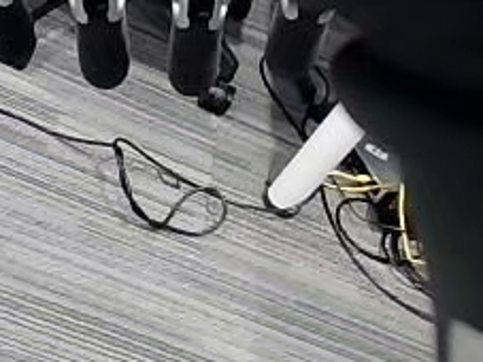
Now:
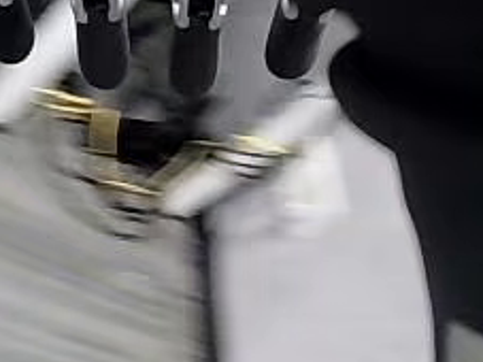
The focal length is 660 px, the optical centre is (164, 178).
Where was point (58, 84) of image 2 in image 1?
[340, 166]
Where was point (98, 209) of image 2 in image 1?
[398, 290]
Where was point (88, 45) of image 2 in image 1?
on the gripper
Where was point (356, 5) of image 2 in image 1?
on the gripper
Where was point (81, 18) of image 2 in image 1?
on the gripper
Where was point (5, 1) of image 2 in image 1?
on the gripper
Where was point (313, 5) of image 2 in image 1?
on the gripper
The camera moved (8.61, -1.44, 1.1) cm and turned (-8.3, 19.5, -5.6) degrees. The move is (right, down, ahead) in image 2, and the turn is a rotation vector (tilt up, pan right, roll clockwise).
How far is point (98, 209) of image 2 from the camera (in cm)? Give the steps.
Same point in image 1: (398, 290)
Lens distortion: small
Corrected for the turn = (398, 290) rotated by (8.3, -19.5, 5.6) degrees = (156, 199)
Shift in x = 156 - 98 = 58 px
Pixels from centre = 156 - 164 = -8 px
Depth = (focal length · move right - pixels from centre · move ahead) / shift = (660 · 8.61 - (-8) · 1.1) / 58 = (5682.6 - (-8.8)) / 58 = 5691.4 / 58 = 98.1 cm
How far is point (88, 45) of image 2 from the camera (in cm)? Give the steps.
Same point in image 1: it moves with the camera, so can't triangulate
Depth by eye ≈ 15.8 cm
